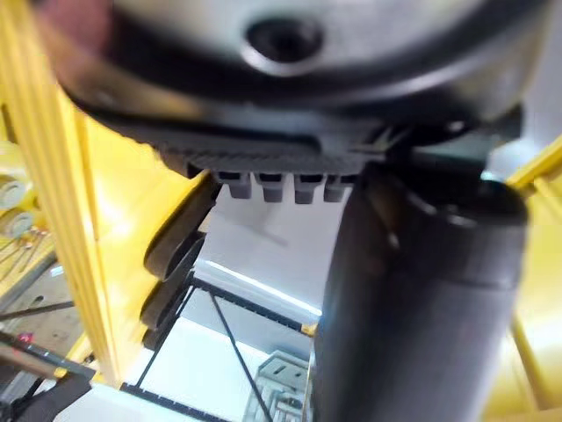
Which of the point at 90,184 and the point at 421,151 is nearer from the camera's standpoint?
the point at 421,151

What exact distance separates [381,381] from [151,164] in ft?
1.033

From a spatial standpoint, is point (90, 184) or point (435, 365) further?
point (90, 184)

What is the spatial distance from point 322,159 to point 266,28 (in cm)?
2.9

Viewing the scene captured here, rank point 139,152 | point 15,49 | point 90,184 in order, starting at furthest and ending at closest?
point 139,152 > point 90,184 > point 15,49

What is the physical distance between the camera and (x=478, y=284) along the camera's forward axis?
0.159 ft

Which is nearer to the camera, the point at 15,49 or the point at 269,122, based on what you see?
the point at 269,122

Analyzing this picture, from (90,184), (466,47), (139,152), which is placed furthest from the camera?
(139,152)

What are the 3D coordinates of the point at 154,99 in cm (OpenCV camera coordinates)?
(-2.7, -2.5, 5.0)

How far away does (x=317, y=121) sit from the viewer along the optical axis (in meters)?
0.052

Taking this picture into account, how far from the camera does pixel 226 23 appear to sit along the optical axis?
4.3 cm

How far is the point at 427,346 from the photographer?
2.11 inches

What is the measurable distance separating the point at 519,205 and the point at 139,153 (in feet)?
0.987

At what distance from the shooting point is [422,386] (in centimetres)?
5.8

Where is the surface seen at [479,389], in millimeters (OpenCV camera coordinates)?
(43, 37, 60)

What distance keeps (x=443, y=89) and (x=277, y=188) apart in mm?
64

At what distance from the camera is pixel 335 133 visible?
0.054 metres

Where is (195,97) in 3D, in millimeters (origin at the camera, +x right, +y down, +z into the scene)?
(-19, -25, 50)

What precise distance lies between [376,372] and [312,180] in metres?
0.058

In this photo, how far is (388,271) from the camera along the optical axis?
0.054 metres

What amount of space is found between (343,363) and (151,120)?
7.2cm

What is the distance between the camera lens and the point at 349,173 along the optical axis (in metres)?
0.072

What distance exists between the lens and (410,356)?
5.5 centimetres
